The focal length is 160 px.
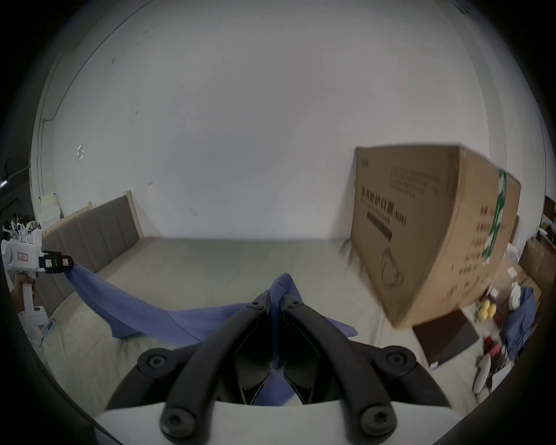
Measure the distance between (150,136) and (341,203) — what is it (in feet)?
3.853

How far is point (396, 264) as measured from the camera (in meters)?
0.350

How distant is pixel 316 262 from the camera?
68.3 cm

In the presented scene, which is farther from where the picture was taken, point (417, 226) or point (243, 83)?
point (243, 83)

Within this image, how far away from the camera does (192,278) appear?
59.8 centimetres

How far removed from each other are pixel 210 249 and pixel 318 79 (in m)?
1.044

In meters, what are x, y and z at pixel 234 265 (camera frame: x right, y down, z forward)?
(-0.190, 0.185, 0.691)

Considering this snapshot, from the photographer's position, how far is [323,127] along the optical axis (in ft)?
2.296

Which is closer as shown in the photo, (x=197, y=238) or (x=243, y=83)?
(x=243, y=83)

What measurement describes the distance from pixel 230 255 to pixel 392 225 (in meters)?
0.681

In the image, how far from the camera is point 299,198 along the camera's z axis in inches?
33.20

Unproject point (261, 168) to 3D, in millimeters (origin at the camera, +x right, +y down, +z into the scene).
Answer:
(-82, -271, 783)

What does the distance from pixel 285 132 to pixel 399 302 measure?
807 millimetres

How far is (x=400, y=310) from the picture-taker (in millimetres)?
324

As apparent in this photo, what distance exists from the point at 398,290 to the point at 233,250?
72.9 cm

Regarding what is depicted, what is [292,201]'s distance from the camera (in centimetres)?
84.8

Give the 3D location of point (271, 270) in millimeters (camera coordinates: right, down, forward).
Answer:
(-26, 192, 649)

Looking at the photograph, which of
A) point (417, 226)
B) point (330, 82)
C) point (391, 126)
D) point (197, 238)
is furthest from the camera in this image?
point (197, 238)

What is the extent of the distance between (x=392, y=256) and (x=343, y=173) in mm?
540

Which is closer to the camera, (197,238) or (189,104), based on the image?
(189,104)

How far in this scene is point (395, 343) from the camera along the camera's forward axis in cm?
28.6

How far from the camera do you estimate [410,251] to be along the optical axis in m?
0.291

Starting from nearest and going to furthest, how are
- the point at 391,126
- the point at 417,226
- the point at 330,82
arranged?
the point at 417,226, the point at 330,82, the point at 391,126
